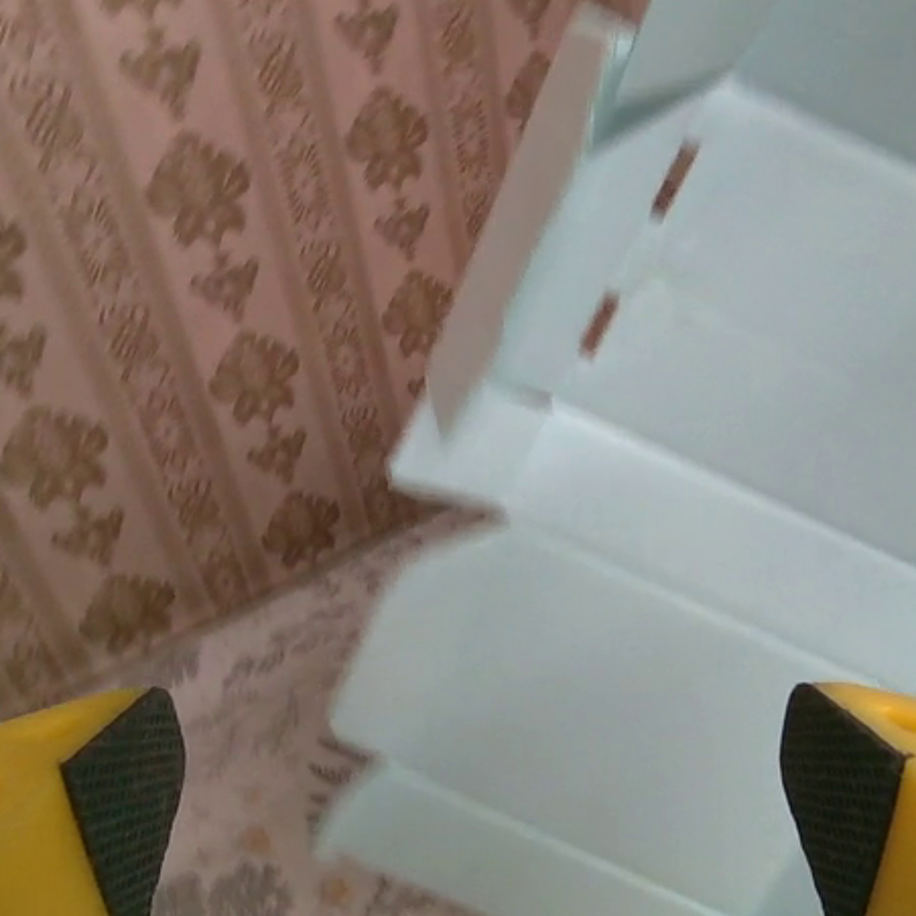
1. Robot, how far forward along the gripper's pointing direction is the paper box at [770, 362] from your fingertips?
135 mm along the approach axis.
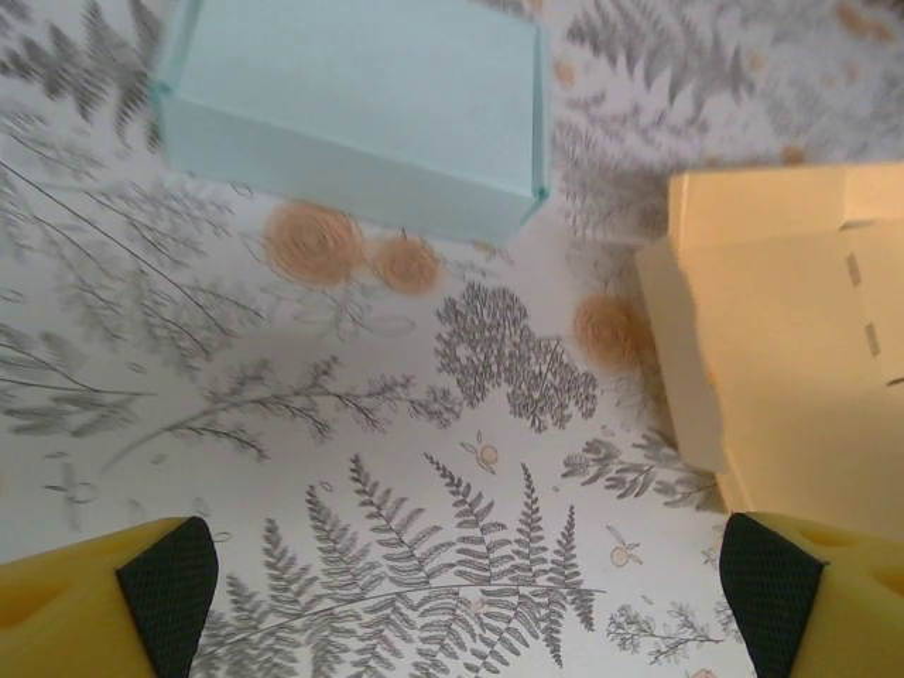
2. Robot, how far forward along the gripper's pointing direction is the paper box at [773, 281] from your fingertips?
228 mm along the approach axis.
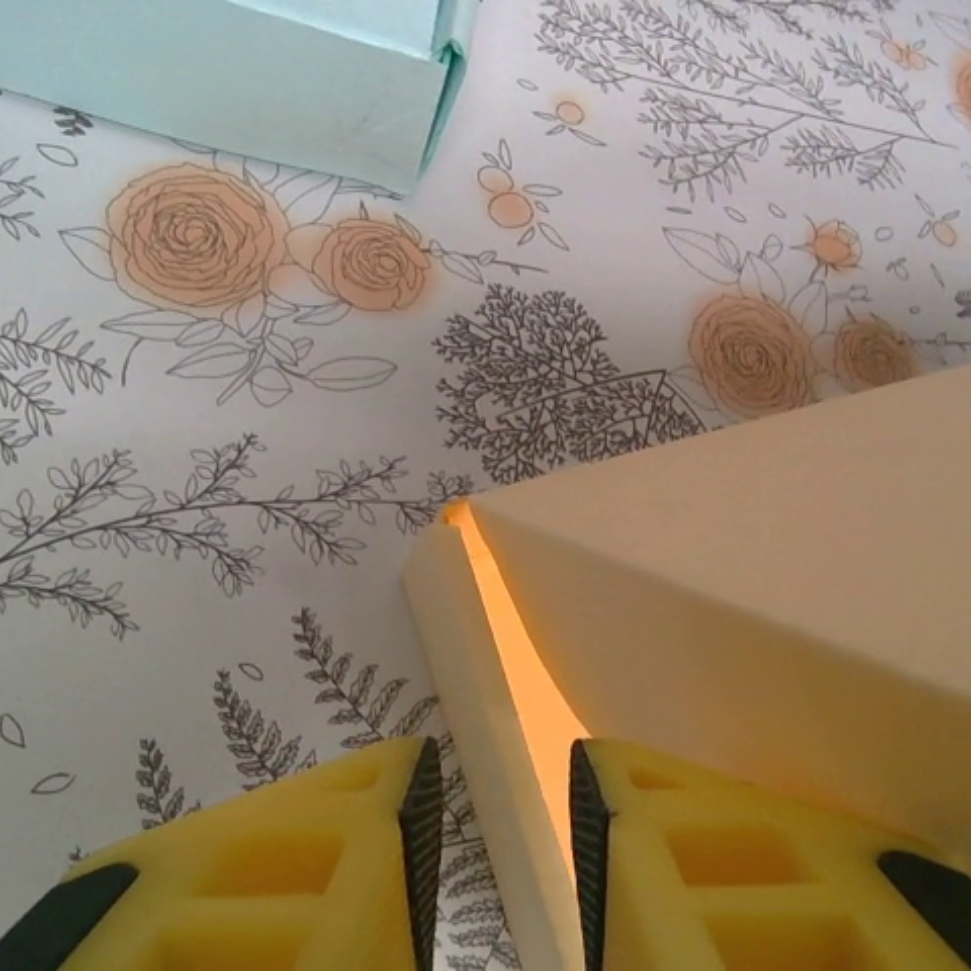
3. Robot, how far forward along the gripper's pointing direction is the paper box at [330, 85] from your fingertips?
124 mm along the approach axis.
